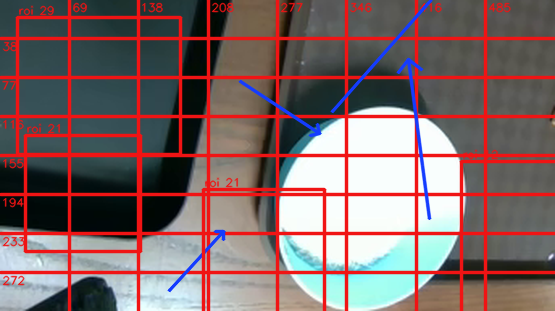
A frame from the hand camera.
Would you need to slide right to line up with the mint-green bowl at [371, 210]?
Yes
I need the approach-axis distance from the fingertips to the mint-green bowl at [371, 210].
0.206 m
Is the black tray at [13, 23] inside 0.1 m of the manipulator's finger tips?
No
